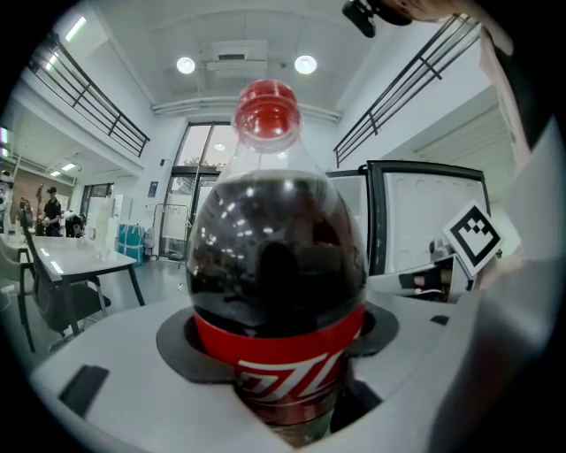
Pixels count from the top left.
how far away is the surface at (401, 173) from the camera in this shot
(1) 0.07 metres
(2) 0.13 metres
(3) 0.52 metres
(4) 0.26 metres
(4) 0.26 metres

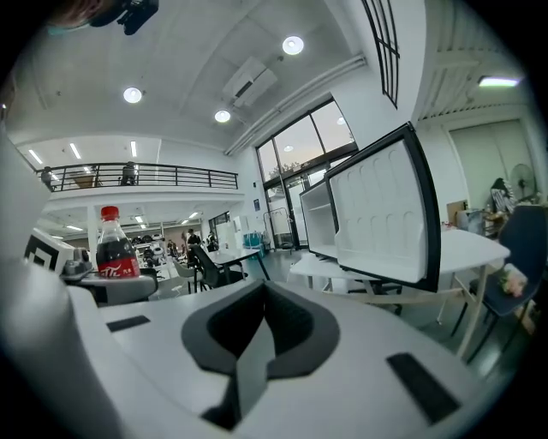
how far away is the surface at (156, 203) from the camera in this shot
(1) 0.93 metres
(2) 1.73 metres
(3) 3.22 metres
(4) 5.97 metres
(3) 3.22 metres

